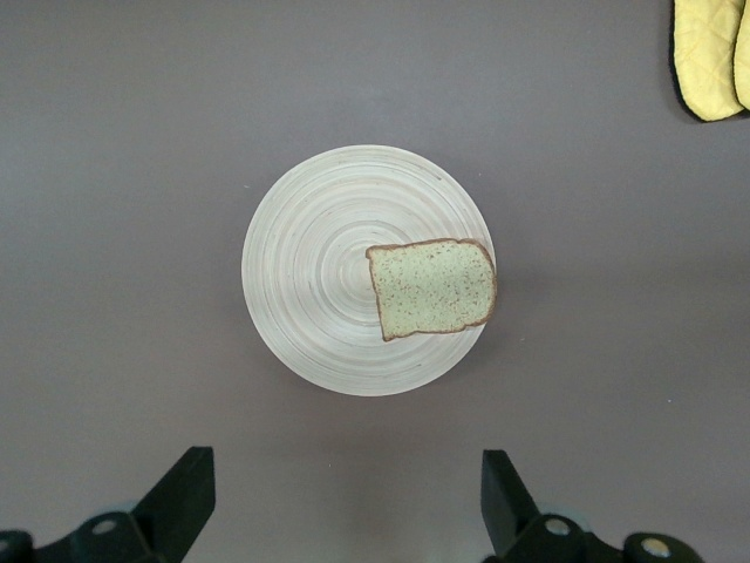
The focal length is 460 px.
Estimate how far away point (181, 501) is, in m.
0.12
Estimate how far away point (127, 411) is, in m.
0.62
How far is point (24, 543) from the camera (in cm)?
9.7
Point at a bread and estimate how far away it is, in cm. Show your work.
Position in the image: (436, 286)
Opposite edges: (375, 294), (496, 278)
Size in pixels = √((496 - 375)² + (294 - 278)²) = 122 px
Real size ≈ 14.1 cm
Depth = focal length × real size / size in pixels = 460 × 14.1 / 122 = 53.2 cm
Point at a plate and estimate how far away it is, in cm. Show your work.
Position in the image: (353, 198)
Opposite edges: (345, 393), (387, 147)
Size in pixels = √((387 - 345)² + (393 - 147)²) = 250 px
Real size ≈ 30.1 cm
Depth = focal length × real size / size in pixels = 460 × 30.1 / 250 = 55.4 cm
